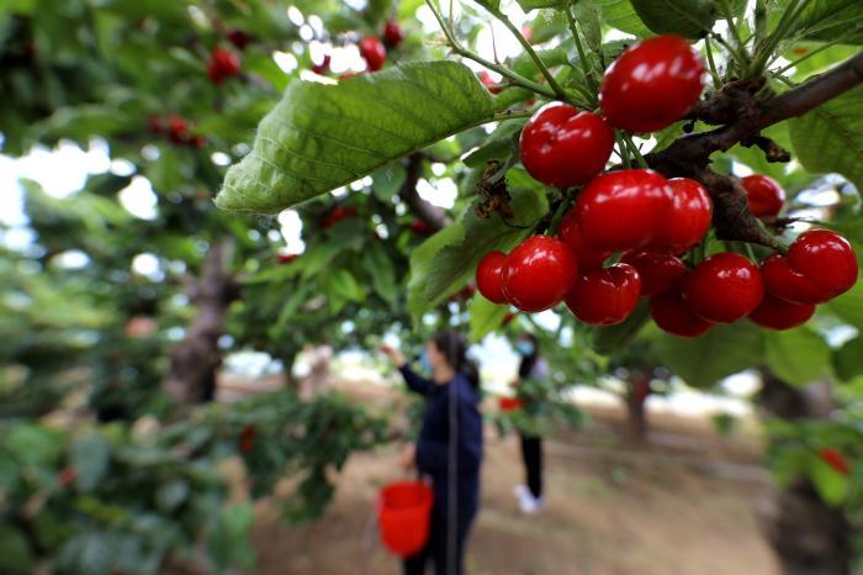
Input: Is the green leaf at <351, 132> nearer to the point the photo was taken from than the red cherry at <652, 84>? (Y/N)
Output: N
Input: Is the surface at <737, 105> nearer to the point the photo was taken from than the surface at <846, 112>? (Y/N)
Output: Y
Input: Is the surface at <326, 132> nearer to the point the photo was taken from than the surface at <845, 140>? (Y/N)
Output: Y
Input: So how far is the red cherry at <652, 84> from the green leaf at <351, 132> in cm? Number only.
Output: 7.0
